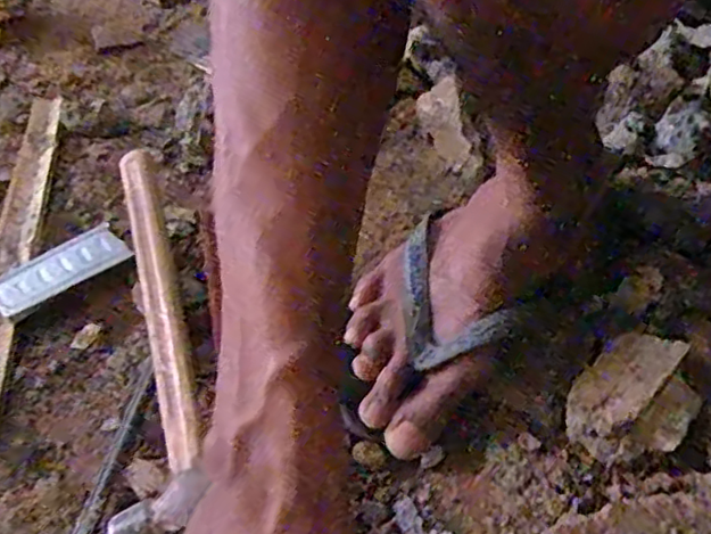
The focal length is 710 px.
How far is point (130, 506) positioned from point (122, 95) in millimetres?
416

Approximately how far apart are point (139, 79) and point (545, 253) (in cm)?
44.4

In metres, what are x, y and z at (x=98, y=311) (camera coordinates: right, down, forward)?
(-0.181, 0.031, 0.495)

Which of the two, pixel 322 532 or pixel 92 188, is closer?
pixel 322 532

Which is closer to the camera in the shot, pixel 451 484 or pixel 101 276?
pixel 451 484

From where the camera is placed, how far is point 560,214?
0.444 m

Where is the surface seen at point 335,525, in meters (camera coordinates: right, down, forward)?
(-0.011, 0.144, 0.395)

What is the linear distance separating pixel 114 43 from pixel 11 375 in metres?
0.414

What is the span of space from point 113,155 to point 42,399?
0.247 m

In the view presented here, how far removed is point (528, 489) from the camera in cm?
40.8

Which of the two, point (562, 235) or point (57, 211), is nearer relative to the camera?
point (562, 235)

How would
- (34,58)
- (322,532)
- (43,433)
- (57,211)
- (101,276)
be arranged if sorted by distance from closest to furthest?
(322,532), (43,433), (101,276), (57,211), (34,58)

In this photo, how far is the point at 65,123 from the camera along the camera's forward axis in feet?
2.075

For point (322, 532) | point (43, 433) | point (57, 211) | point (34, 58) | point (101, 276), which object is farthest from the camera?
point (34, 58)

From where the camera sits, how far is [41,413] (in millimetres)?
449

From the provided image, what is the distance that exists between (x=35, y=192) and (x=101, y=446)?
24.5 centimetres

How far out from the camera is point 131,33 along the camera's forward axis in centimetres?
74.7

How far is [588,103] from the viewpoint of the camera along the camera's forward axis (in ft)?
1.396

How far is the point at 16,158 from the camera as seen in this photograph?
0.609 m

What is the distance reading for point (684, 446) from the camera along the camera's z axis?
0.415 meters

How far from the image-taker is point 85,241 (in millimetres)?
520

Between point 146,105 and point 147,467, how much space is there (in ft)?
1.226

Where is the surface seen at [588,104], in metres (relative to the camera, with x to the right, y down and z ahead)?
(0.137, -0.096, 0.425)
